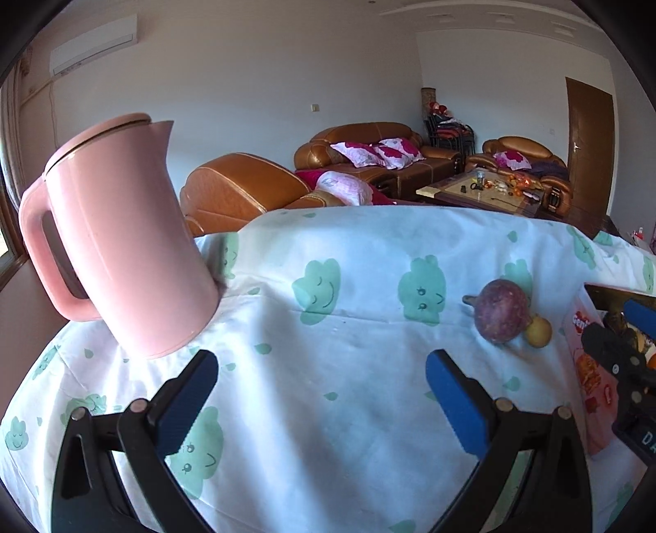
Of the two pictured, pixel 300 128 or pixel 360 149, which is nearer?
pixel 360 149

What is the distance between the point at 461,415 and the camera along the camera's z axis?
6.9 cm

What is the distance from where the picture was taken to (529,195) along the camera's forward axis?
132.6 centimetres

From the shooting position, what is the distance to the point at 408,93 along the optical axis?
3029 millimetres

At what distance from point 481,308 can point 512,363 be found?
0.173ft

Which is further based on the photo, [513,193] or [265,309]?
[513,193]

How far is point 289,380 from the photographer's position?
16.8cm

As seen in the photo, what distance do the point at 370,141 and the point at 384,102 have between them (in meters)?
1.065

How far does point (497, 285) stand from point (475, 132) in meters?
4.463

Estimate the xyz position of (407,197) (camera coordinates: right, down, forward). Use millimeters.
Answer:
(813, -780, 2158)

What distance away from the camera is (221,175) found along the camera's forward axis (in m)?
1.022

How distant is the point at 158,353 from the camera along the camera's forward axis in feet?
0.655

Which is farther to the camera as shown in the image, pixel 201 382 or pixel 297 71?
pixel 297 71

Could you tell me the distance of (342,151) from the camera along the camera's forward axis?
2.150 m

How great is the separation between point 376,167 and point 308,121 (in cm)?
98.1

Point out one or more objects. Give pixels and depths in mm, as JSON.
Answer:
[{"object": "pink kettle", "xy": [123, 246], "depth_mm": 157}]

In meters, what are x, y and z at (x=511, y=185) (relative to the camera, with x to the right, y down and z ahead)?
(1.491, -0.739, 1.437)

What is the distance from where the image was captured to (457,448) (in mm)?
110
